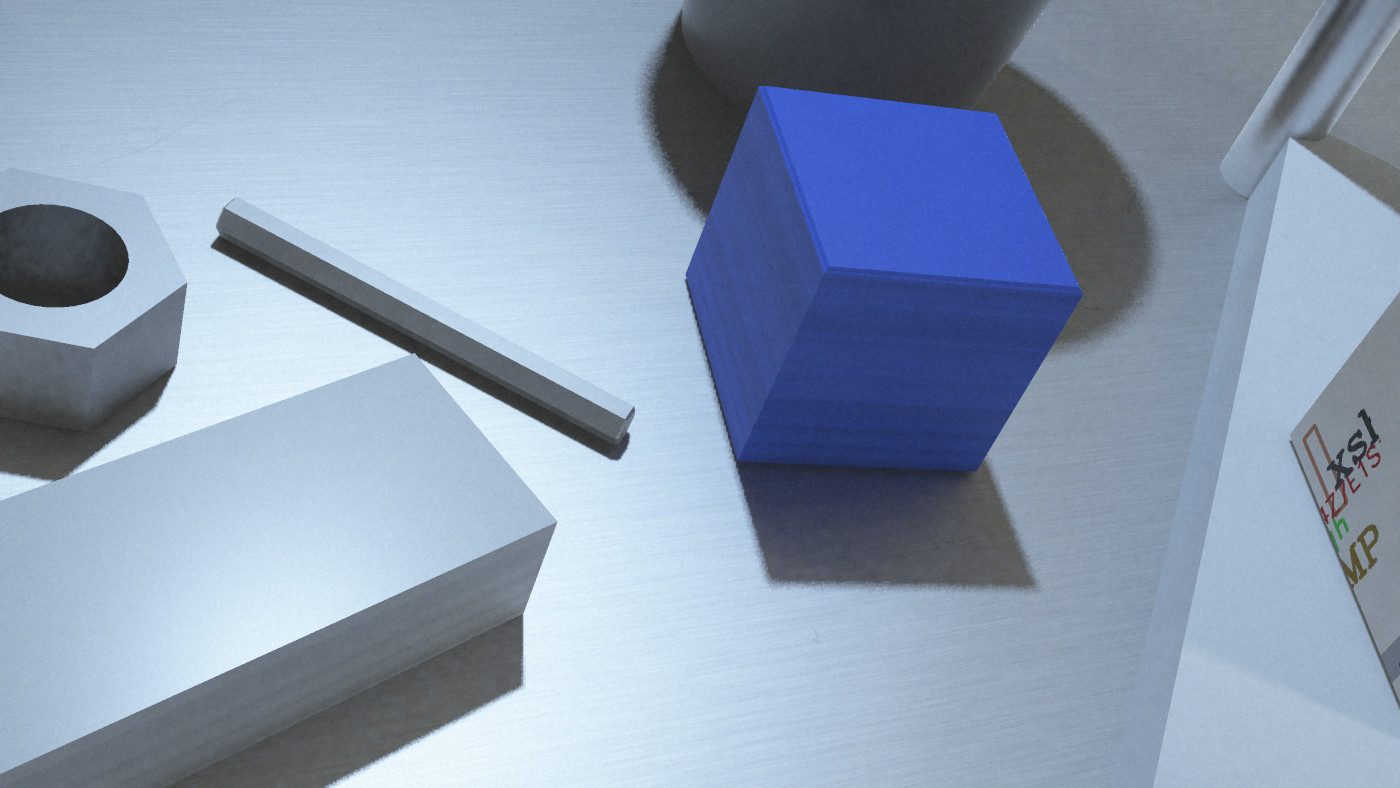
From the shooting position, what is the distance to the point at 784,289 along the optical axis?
0.881 feet

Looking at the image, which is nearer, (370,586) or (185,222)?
(370,586)

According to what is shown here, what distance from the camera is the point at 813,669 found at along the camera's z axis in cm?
25.9

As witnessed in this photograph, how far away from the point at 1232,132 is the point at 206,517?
0.26 metres

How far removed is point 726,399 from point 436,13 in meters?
0.11

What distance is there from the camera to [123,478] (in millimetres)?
222

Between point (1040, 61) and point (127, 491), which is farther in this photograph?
point (1040, 61)

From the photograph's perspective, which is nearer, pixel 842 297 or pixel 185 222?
pixel 842 297

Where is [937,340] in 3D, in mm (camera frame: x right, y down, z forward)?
(36, -8, 271)

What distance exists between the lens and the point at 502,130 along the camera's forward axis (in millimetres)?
324

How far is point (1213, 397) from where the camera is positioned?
32.1 cm

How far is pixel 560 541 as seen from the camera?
26.2 centimetres

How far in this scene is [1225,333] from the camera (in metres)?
0.34

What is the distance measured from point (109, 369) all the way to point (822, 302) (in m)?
0.10

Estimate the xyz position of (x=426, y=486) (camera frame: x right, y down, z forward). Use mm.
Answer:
(-36, 12, 235)

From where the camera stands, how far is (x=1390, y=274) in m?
0.34
